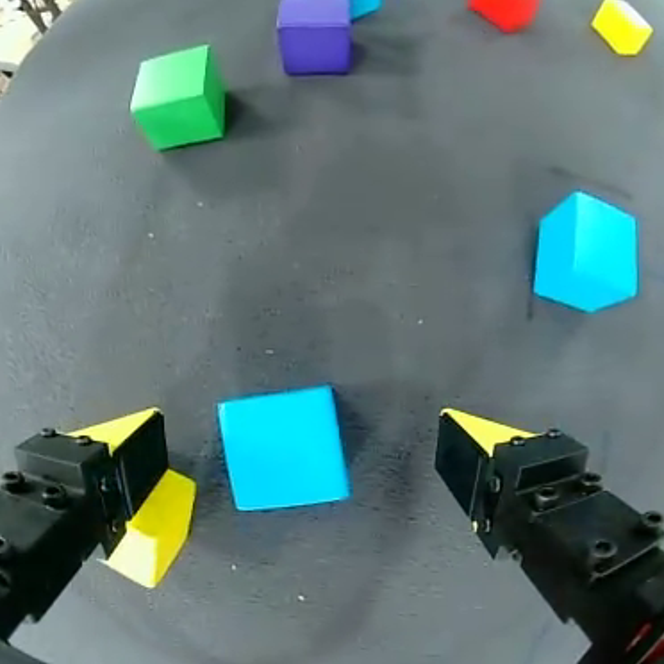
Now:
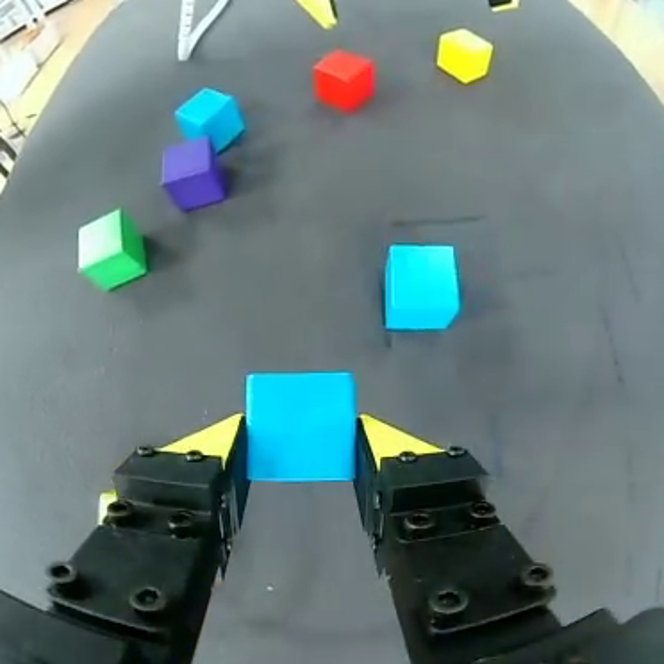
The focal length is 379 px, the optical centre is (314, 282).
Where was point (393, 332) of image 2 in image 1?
[538, 299]
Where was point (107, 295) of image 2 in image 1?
[159, 156]
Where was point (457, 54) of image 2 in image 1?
[618, 22]
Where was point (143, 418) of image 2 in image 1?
[175, 336]
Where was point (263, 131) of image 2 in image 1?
[397, 19]
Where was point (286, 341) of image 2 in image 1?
[408, 273]
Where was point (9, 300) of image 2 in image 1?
[24, 150]
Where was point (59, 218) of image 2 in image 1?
[113, 60]
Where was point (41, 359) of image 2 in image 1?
[46, 228]
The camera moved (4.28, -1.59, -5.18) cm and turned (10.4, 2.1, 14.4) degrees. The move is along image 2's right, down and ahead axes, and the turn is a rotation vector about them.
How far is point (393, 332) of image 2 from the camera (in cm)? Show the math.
In image 1: (538, 299)
Lens distortion: too large to triangulate
Estimated depth ≈ 17.8 cm
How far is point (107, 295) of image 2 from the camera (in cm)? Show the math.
In image 1: (159, 156)
Lens distortion: too large to triangulate
Estimated depth ≈ 20.3 cm
